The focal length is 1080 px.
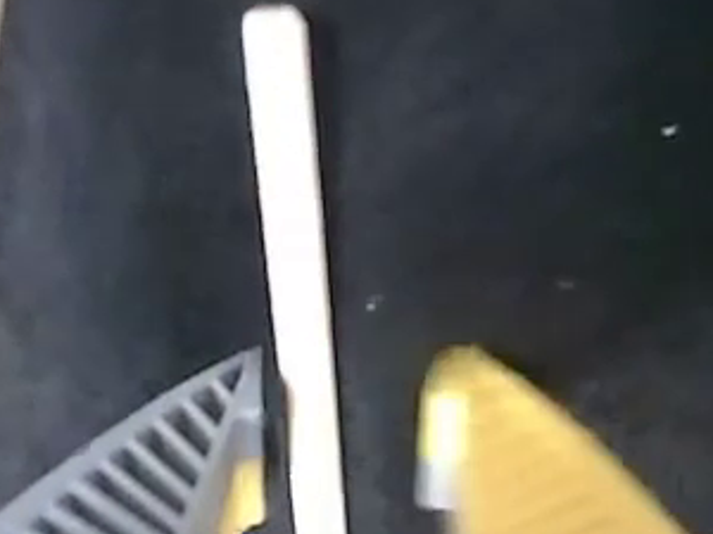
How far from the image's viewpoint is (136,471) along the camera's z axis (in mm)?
107

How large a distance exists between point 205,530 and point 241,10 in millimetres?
51

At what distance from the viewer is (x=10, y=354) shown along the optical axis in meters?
0.130

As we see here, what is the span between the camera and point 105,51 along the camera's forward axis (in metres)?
0.110

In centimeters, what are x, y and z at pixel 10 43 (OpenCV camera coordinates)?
(-3.6, -2.3, 11.0)

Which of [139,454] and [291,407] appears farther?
[291,407]

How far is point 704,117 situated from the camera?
11.3cm

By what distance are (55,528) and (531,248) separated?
2.28 inches

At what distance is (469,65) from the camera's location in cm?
11.0

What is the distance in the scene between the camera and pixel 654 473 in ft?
0.447

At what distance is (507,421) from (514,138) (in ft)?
0.098

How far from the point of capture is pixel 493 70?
111 mm

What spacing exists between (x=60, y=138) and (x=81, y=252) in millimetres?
14

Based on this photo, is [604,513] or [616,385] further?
[616,385]

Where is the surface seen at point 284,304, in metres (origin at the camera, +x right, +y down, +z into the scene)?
(-0.008, 0.004, 0.126)

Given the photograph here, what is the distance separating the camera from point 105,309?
0.415 ft

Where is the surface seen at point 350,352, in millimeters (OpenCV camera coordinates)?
(-1, 10, 129)

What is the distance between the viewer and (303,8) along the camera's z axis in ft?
0.353
